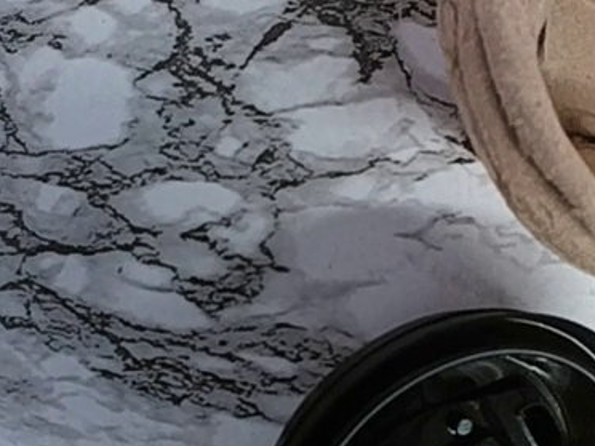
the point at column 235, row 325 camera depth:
113 mm
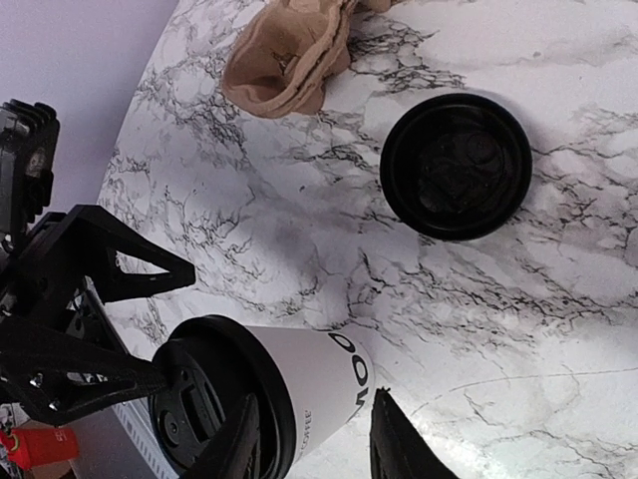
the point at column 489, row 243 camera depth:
181 mm
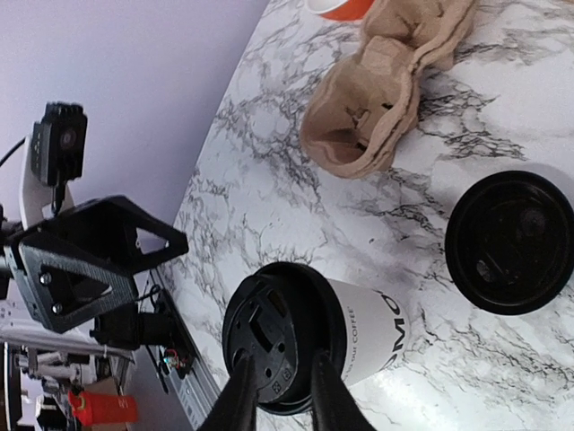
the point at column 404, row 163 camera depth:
248 mm
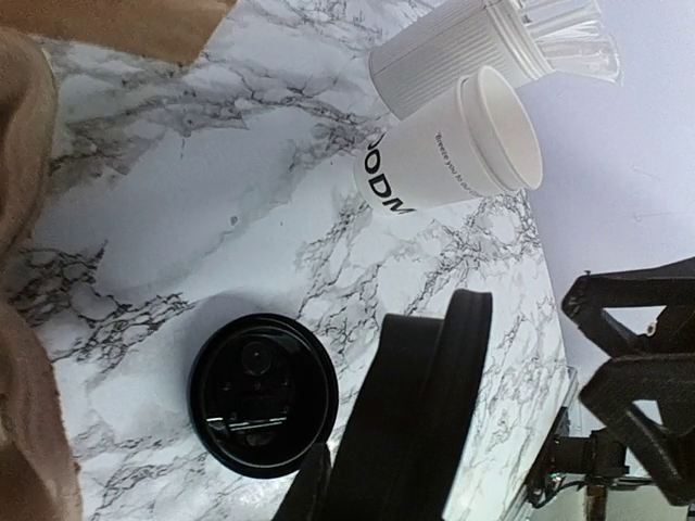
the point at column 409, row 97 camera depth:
319 mm
